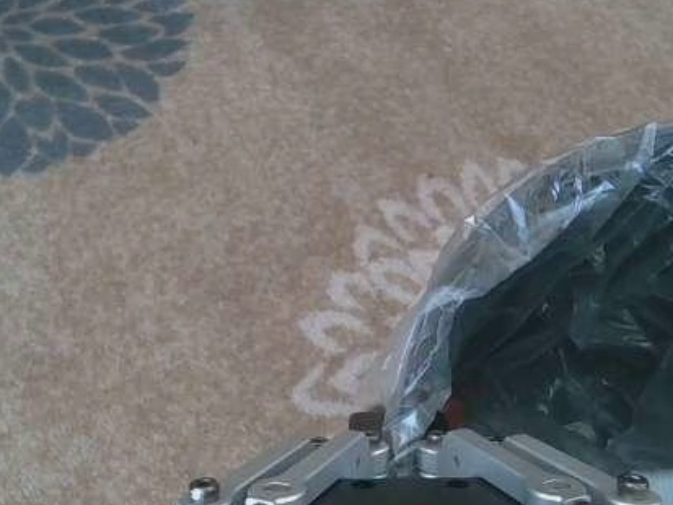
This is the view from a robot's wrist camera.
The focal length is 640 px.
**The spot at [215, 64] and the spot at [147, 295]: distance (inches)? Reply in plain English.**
Somewhere around 10.2 inches.

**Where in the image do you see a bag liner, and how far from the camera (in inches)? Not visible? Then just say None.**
[491, 267], 6.9 inches

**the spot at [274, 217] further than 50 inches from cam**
no

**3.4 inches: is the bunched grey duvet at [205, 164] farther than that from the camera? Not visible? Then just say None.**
None

